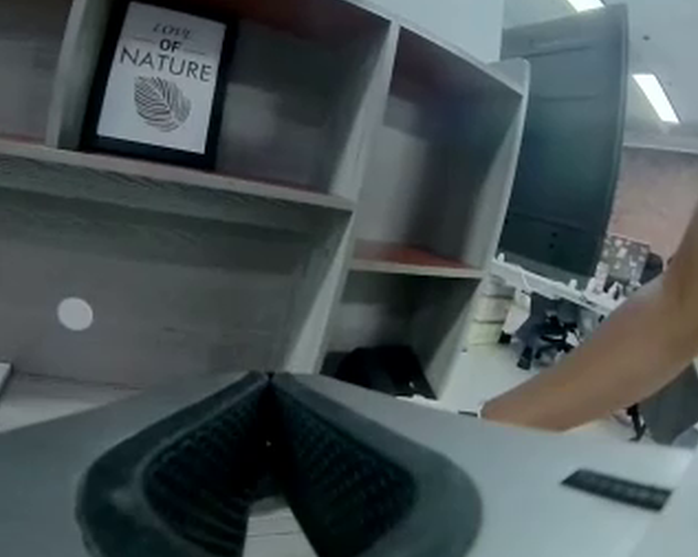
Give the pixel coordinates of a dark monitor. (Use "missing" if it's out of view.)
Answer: (569, 150)
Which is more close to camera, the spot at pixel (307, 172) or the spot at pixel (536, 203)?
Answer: the spot at pixel (307, 172)
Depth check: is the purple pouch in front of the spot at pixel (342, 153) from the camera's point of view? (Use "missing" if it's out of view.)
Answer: missing
